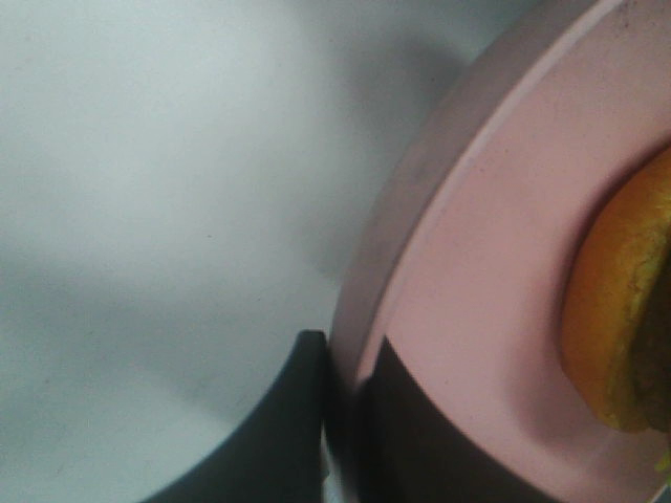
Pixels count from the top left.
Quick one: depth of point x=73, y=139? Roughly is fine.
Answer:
Point x=73, y=139 lies at roughly 178 mm from the camera.
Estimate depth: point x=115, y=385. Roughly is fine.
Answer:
Seen from the camera, point x=115, y=385 lies at a depth of 217 mm.
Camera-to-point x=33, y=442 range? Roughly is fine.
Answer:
In this image, the depth of point x=33, y=442 is roughly 207 mm.
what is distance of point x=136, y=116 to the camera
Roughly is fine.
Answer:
In this image, the depth of point x=136, y=116 is roughly 186 mm.
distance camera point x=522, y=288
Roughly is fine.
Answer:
The distance from the camera to point x=522, y=288 is 124 mm.
